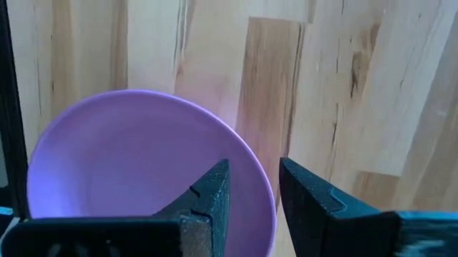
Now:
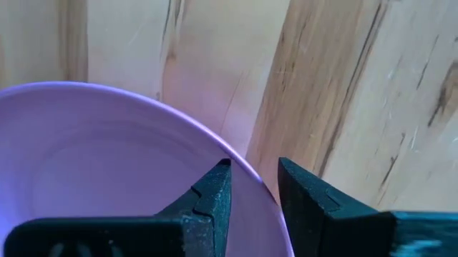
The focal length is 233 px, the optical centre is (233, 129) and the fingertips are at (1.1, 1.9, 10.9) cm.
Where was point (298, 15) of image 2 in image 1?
[253, 40]
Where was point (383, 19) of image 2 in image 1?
[304, 35]
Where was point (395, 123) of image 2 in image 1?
[329, 98]
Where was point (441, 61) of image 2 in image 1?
[346, 54]
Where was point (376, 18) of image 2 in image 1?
[300, 35]
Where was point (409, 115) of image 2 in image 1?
[336, 91]
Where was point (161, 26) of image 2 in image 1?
[172, 51]
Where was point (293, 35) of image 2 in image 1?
[252, 52]
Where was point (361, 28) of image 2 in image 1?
[292, 42]
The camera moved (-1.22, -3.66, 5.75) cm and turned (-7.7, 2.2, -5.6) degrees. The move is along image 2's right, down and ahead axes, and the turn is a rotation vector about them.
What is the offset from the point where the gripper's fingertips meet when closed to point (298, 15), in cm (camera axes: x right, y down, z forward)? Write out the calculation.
Same point in image 1: (253, 40)
Lens distortion: small
Corrected for the turn = (253, 40) rotated by (7.7, -2.2, 5.6) degrees = (256, 5)
Shift in x = 256 - 298 = -42 px
Pixels from centre = 256 - 233 = 23 px
Depth = (focal length × move right - pixels from centre × move ahead) / shift = (233 × (-1.22) - 23 × 5.75) / (-42) = (-284.26 - 132.25) / (-42) = -416.51 / (-42) = 9.9 cm
Right of the camera = (x - centre x) × depth / focal length = (298 - 233) × 9.9 / 233 = 2.8 cm
Down from the camera = (y - centre y) × depth / focal length = (15 - 129) × 9.9 / 233 = -4.8 cm
From the fingertips = (right, down, depth) - fingertips = (2.8, -4.8, 9.9) - (1.1, 1.9, 10.9) = (1.7, -6.7, -1.0) cm
Would closing now pinch that exact spot? no
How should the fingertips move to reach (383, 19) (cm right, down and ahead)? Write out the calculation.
Same point in image 1: (304, 35)
Lens distortion: small
Corrected for the turn = (304, 35) rotated by (7.7, -2.2, 5.6) degrees = (309, 5)
Shift in x = 309 - 383 = -74 px
Pixels from centre = 309 - 233 = 76 px
Depth = (focal length × move right - pixels from centre × move ahead) / shift = (233 × (-1.22) - 76 × 5.75) / (-74) = (-284.26 - 437) / (-74) = -721.26 / (-74) = 9.7 cm
Right of the camera = (x - centre x) × depth / focal length = (383 - 233) × 9.7 / 233 = 6.2 cm
Down from the camera = (y - centre y) × depth / focal length = (19 - 129) × 9.7 / 233 = -4.6 cm
From the fingertips = (right, down, depth) - fingertips = (6.2, -4.6, 9.7) - (1.1, 1.9, 10.9) = (5.1, -6.5, -1.2) cm
Would closing now pinch that exact spot? no
